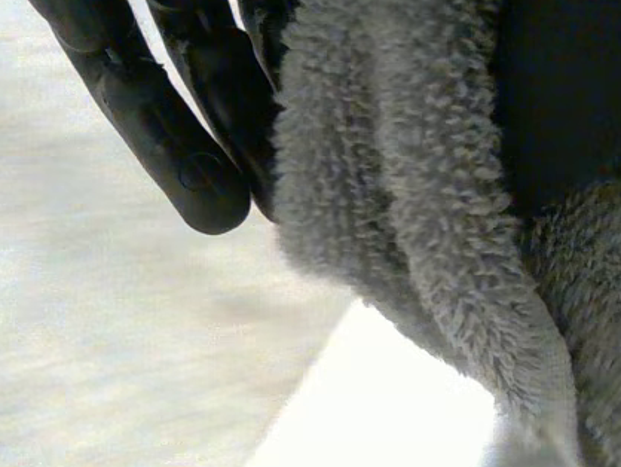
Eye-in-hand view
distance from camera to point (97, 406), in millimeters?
502 mm or so.
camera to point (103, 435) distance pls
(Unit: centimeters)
Close to 50 cm.
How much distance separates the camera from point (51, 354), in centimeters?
Maybe 50 cm.
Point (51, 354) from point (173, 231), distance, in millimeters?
145 mm
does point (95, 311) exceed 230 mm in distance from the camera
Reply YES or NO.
YES
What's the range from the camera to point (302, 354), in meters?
It's about 0.57 m away.
